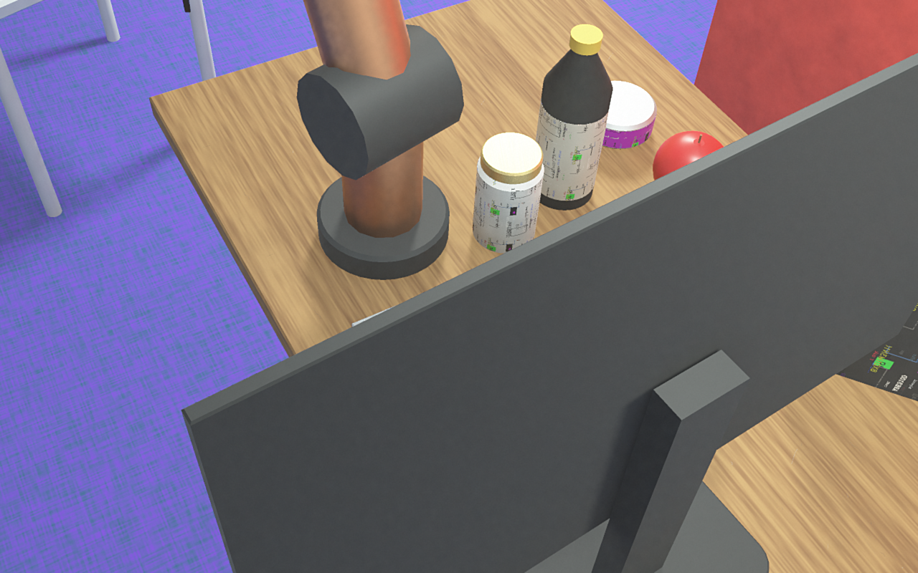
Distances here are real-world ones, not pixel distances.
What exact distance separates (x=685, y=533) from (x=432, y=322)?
50.9cm

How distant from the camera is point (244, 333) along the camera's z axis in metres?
1.755

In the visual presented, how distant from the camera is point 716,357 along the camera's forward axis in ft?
2.016

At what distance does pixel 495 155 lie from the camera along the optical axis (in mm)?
960

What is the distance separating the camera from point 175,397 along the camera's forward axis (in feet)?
5.468

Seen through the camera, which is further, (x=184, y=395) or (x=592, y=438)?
(x=184, y=395)

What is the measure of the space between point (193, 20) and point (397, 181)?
1.121 meters

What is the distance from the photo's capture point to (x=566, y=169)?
40.59 inches

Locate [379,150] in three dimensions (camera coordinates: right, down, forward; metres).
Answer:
(-0.069, -0.117, 0.868)

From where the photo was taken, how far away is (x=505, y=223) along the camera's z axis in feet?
3.256

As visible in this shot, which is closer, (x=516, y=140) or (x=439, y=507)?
(x=439, y=507)

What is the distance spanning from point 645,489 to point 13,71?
1953 mm

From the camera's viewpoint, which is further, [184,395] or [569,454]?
[184,395]

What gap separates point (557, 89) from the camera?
0.971 meters

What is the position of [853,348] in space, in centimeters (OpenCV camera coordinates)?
(31.2, 4.9, 79.8)

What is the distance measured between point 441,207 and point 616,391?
0.488m

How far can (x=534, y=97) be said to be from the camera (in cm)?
119.4
